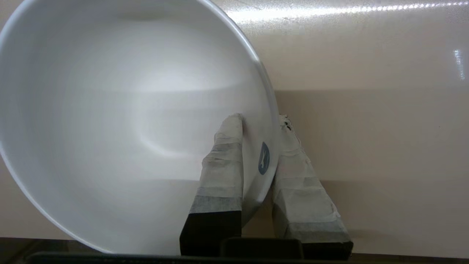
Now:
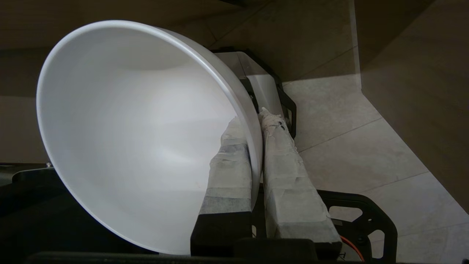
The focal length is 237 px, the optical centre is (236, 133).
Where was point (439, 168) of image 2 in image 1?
out of view
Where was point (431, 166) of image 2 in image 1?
out of view
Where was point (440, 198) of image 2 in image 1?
out of view
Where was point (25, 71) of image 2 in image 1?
out of view
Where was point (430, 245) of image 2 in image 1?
out of view
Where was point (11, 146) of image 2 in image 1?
out of view
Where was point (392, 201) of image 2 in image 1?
out of view
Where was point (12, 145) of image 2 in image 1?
out of view
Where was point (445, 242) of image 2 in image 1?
out of view
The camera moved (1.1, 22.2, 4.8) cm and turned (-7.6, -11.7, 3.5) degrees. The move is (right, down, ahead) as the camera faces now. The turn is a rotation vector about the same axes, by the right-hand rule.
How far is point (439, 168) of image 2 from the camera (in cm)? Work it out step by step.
In image 1: out of view, so can't triangulate
Depth ~ 39.6 cm
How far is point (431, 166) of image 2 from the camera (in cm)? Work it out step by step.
In image 1: out of view, so can't triangulate
Depth ~ 42.4 cm
